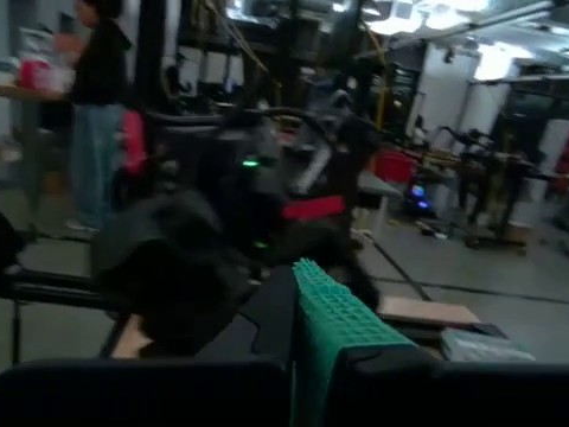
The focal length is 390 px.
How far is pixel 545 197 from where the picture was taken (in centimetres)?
524.4

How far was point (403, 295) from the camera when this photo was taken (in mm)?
3064

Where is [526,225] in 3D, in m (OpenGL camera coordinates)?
(2.853, -0.148, -4.760)

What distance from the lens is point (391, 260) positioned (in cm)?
370.9

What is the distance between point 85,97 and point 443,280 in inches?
128.13

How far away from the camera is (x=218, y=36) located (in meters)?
4.891

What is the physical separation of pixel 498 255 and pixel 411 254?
115.6 cm

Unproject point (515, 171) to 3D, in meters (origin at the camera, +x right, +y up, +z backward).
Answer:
(2.536, 0.465, -4.444)

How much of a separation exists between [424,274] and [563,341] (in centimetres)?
104.5

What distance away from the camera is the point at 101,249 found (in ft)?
0.662

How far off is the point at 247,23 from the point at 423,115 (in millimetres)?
2666

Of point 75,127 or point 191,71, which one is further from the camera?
point 191,71

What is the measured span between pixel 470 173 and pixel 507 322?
228.2cm

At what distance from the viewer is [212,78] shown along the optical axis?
16.438ft

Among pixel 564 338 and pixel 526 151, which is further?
pixel 526 151

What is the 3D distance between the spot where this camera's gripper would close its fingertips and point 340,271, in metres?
0.095

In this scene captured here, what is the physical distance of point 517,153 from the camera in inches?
172.36

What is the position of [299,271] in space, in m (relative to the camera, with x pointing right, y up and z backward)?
(0.004, -0.015, -0.101)

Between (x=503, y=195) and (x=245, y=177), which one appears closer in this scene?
(x=245, y=177)

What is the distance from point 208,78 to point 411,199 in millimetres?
3096

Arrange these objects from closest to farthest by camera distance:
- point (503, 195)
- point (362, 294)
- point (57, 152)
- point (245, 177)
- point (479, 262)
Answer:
point (362, 294)
point (245, 177)
point (57, 152)
point (479, 262)
point (503, 195)

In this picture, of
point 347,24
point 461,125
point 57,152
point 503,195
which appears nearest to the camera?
point 347,24

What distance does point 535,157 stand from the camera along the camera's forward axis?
4329 millimetres

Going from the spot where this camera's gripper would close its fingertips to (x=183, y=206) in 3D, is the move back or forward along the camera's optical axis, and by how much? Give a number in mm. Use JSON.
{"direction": "forward", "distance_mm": 89}

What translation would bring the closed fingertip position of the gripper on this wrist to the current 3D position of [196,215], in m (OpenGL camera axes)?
(-0.049, 0.018, -0.091)

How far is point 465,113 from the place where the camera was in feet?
17.472

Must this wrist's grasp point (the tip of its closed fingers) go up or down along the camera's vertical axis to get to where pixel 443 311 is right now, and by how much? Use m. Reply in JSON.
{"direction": "down", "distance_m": 0.205}
